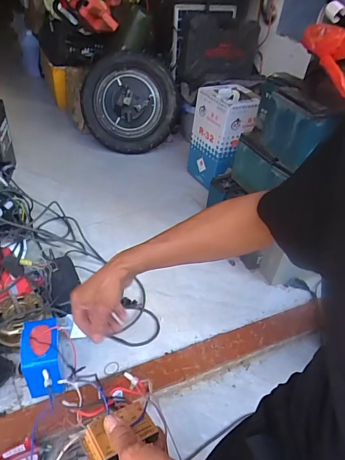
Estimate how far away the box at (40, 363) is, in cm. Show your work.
Endpoints: (35, 321), (45, 396)
True size ~ 16.1 cm
Size in the image = sqrt((45 - 35)**2 + (396 - 321)**2) = 76 px
Focal length ~ 350 px
Depth = focal length * true size / size in the image = 350 * 16.1 / 76 = 74.1 cm
